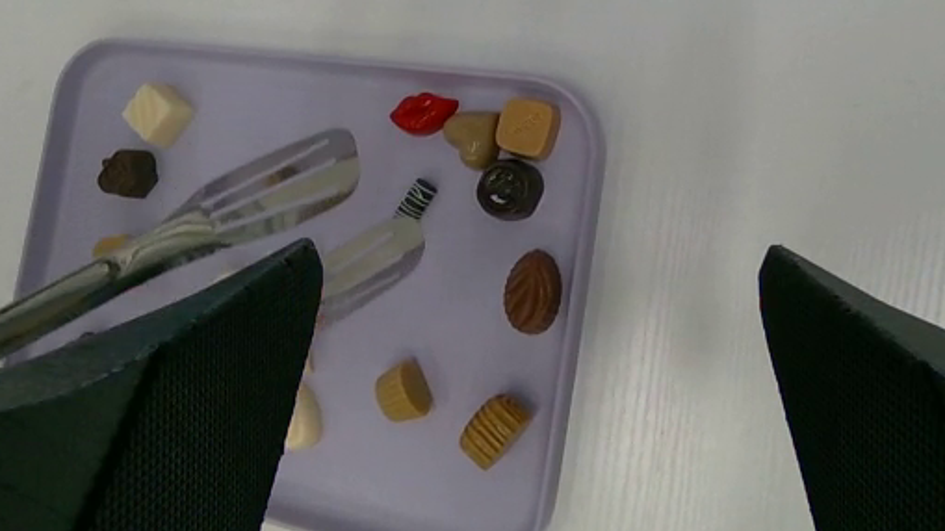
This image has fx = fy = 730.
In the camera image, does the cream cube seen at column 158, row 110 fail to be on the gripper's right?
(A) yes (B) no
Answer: (A) yes
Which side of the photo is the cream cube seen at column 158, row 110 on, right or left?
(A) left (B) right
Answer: (A) left
